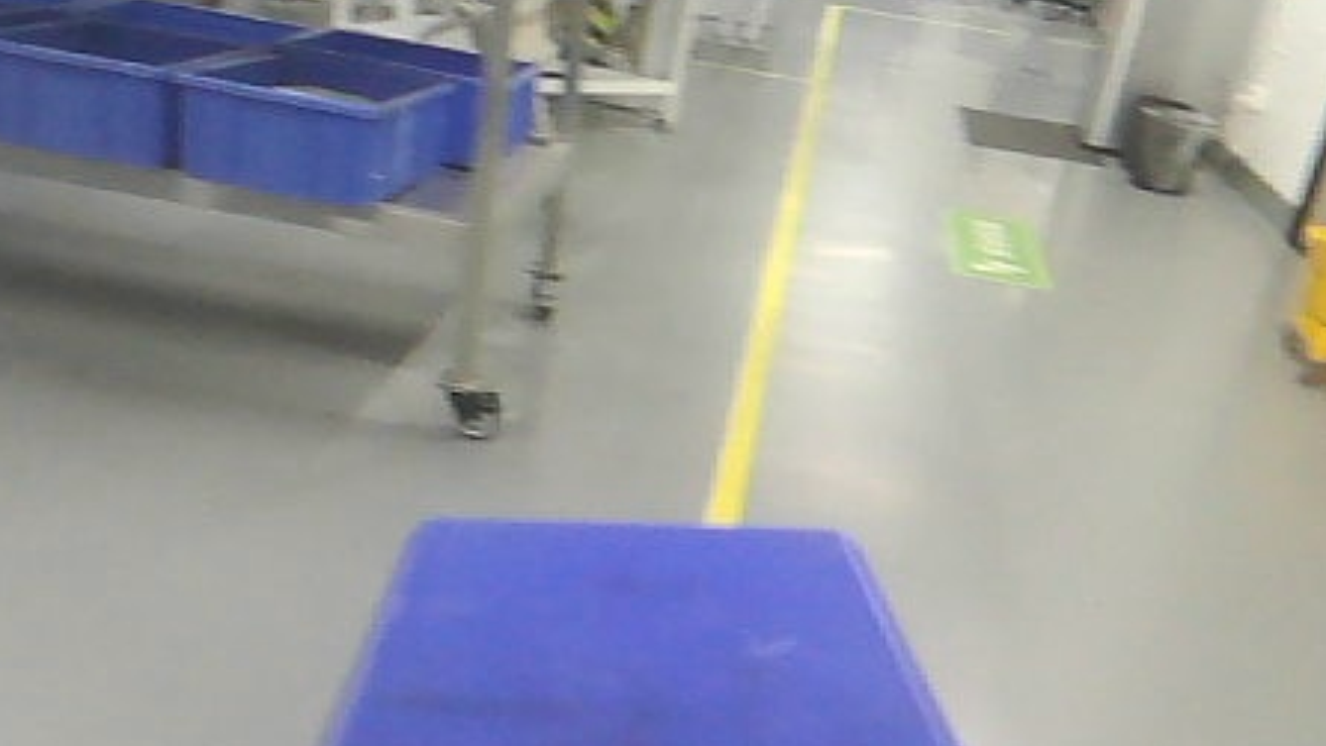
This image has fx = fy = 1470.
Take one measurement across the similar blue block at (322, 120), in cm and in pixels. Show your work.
True span ≈ 47.1 cm
Edge pixels: (182, 97), (443, 140)
Apparent span = √((443 - 182)² + (140 - 97)²) = 265 px
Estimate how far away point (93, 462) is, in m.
2.274
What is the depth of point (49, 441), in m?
2.317
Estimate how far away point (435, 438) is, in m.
2.493
